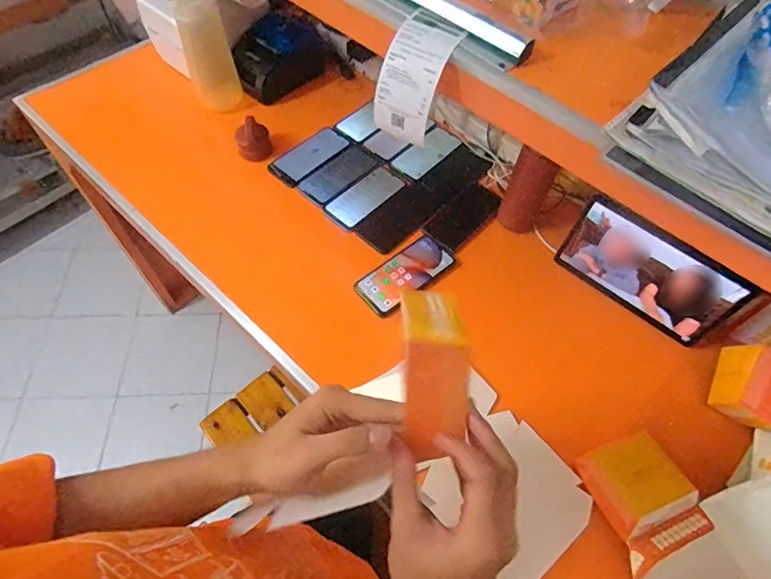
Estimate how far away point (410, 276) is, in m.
0.80
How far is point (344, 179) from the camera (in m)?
0.91
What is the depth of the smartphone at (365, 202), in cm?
89.7
